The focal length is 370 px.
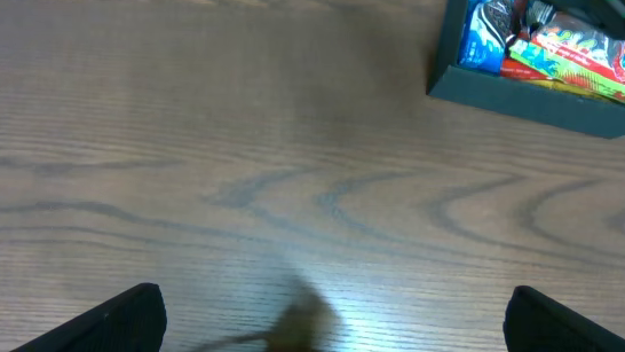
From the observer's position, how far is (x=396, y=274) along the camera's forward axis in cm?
37.5

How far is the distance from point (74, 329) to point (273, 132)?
0.337m

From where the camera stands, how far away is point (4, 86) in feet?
1.380

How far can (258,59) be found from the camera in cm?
41.1

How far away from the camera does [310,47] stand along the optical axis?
0.409 m

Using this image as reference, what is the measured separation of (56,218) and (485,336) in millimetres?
458

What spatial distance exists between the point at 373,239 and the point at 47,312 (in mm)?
340

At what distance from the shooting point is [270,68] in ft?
1.341

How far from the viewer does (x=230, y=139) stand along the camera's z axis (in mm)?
401

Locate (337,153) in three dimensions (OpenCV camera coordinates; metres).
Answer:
(0.027, -0.024, 0.393)

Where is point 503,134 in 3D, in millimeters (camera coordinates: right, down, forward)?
(204, -44, 387)

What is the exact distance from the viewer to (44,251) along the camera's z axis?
396mm

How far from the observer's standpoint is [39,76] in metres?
0.420

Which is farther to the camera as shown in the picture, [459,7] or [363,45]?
[363,45]

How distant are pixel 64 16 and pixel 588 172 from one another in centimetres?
60.1

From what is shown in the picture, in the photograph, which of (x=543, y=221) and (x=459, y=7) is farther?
(x=543, y=221)

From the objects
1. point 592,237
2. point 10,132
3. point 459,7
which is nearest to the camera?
point 459,7

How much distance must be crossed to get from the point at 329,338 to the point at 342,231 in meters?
0.107

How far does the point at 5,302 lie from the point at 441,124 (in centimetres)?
48.6

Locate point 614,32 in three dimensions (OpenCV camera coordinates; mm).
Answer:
(215, -102, 250)

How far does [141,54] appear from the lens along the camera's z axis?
41.8 cm

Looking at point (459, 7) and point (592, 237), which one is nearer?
point (459, 7)

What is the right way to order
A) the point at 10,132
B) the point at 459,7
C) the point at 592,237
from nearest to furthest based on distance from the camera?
the point at 459,7
the point at 592,237
the point at 10,132
